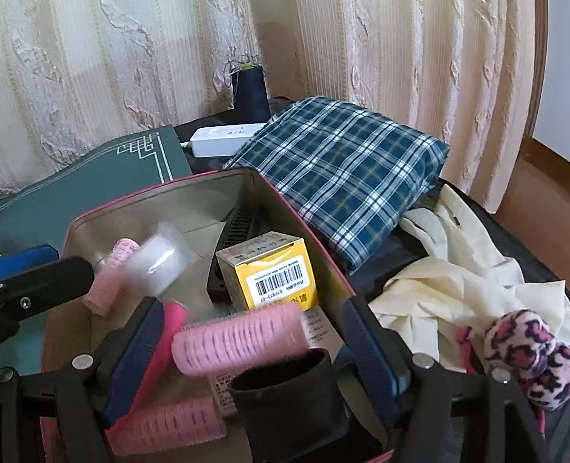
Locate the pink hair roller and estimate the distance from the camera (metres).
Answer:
[241, 338], 0.145 metres

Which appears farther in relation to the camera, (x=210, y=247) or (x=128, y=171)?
(x=128, y=171)

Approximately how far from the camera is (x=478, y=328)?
168 millimetres

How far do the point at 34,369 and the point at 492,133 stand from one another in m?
1.452

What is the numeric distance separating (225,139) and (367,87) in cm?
37.7

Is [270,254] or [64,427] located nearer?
[64,427]

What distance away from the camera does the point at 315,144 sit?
11.00 inches

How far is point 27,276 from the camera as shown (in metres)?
0.085

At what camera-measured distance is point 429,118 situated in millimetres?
711

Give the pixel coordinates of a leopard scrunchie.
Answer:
[525,353]

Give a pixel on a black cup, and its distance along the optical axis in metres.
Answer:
(289,402), 0.105 metres

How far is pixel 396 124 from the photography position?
0.258m

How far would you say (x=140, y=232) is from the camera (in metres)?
0.257

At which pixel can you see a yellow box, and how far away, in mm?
(272, 273), 166 mm

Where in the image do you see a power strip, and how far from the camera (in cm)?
(224, 137), 38.8 cm

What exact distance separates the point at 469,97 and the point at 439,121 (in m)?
0.172

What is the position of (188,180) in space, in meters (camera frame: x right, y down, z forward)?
(-0.085, -0.045, 0.251)

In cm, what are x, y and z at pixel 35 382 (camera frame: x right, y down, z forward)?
(-6.9, 4.5, 5.5)

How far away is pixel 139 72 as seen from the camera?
0.410 metres

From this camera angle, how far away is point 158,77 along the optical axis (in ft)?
1.421

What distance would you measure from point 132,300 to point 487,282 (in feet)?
0.912

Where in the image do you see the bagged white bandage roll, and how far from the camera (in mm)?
(159, 258), 215 mm

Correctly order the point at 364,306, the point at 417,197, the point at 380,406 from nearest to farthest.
the point at 380,406, the point at 364,306, the point at 417,197
